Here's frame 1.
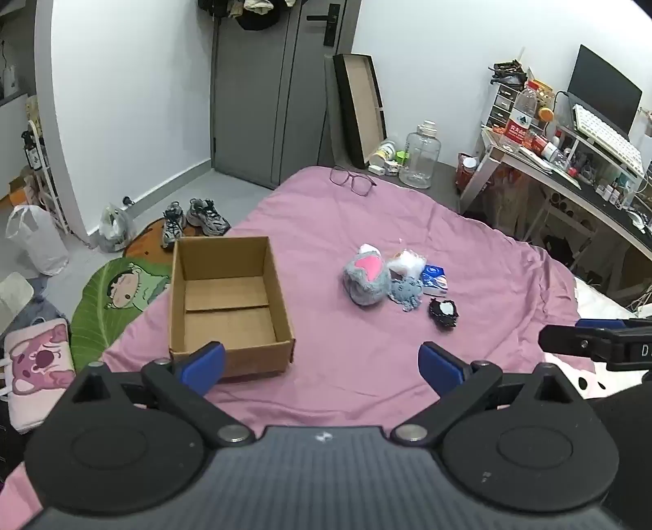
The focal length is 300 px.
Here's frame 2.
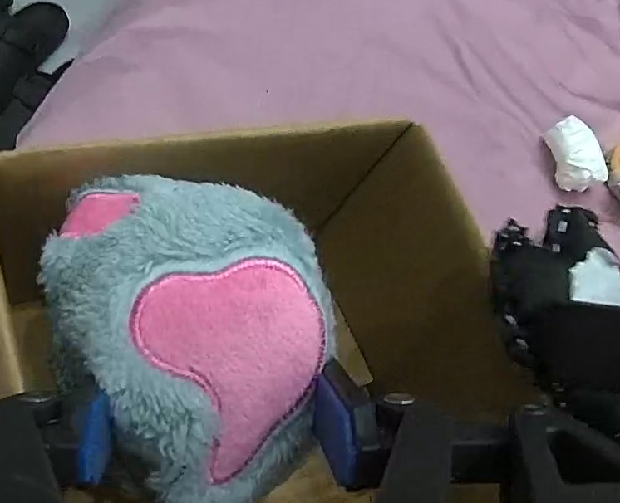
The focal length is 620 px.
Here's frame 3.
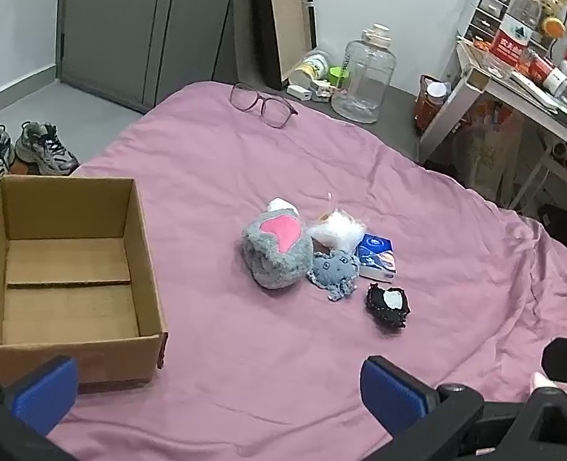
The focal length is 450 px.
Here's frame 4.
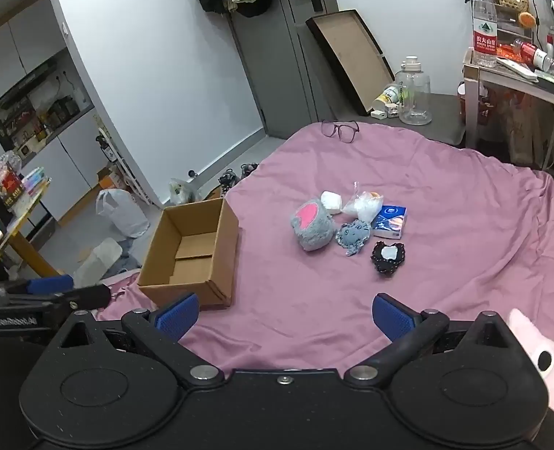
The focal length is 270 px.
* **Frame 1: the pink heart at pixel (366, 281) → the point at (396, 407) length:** 0.206 m
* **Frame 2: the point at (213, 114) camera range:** 0.311 m
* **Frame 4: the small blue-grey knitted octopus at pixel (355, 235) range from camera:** 0.474 m
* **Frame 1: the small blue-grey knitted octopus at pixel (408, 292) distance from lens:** 0.538 m
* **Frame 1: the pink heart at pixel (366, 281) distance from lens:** 0.493 m
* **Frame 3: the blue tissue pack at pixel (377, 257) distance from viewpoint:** 0.588 m
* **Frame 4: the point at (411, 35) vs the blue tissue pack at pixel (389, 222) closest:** the blue tissue pack at pixel (389, 222)
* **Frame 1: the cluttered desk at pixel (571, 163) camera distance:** 0.731 m
